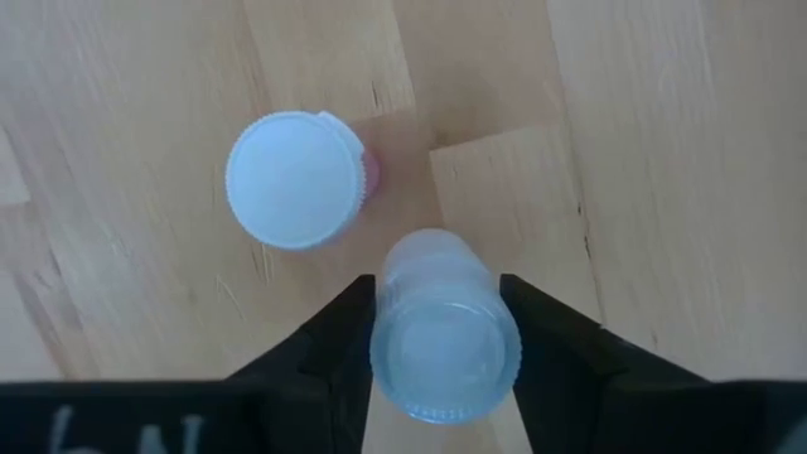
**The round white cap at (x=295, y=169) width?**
2.7 cm

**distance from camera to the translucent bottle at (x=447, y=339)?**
8.1 cm

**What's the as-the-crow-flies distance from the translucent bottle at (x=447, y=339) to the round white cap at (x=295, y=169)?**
4.4 cm

